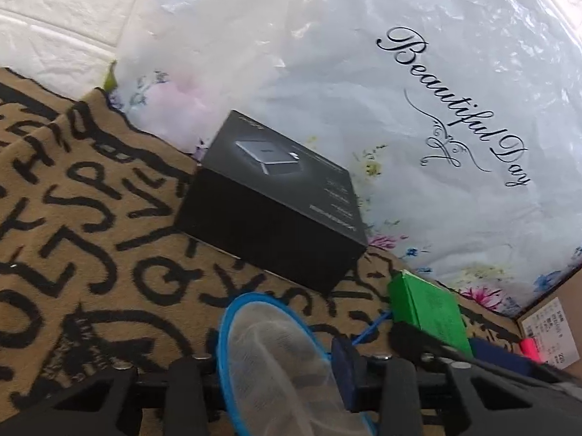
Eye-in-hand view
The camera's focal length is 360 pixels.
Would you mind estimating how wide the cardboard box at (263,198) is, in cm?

9.4cm

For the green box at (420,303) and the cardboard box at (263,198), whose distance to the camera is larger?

The green box

